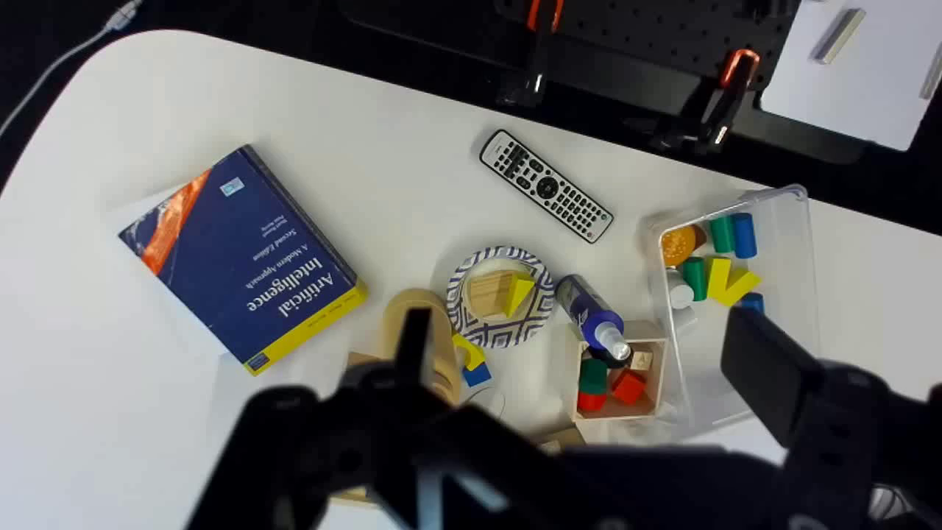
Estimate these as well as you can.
true width of the blue book:
24.1 cm
the remote control observed depth:
72.1 cm
real distance the remote control at (547, 186) to the blue book at (239, 258):
40.4 cm
